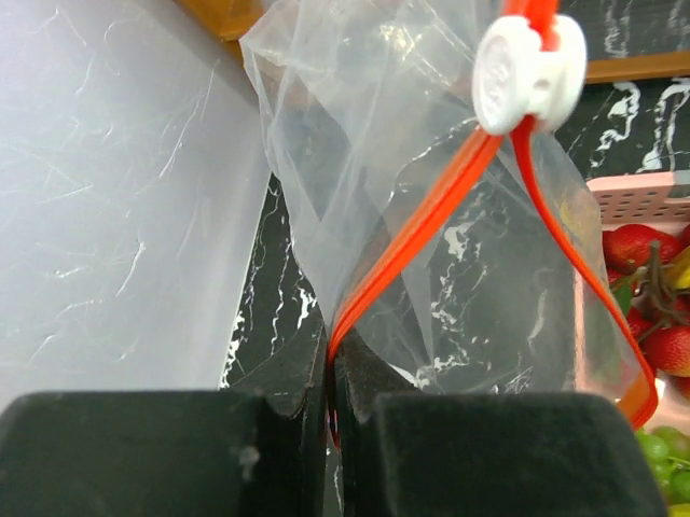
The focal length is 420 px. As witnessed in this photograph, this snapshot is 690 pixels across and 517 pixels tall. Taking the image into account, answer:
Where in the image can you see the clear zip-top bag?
(356, 183)

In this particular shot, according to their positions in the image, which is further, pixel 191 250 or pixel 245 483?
pixel 191 250

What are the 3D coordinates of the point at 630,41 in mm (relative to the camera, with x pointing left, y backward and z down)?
(-290, -413, -218)

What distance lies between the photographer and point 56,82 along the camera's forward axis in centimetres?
34.5

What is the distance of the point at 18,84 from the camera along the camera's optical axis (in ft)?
1.06

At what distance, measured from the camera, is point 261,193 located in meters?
0.57

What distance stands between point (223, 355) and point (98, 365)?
0.15 metres

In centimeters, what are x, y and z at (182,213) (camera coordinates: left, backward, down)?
(17.7, -48.3, -5.5)

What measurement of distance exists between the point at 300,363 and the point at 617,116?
45.0 centimetres

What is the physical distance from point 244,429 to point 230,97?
54.5 cm

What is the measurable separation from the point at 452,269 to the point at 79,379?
0.39 metres

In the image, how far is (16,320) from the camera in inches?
13.66

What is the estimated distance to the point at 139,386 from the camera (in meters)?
0.47

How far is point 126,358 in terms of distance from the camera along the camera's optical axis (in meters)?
0.45

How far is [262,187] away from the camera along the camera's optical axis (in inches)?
22.31

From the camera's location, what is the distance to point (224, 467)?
0.100ft

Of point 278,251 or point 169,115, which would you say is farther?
point 278,251

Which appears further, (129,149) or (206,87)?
(206,87)
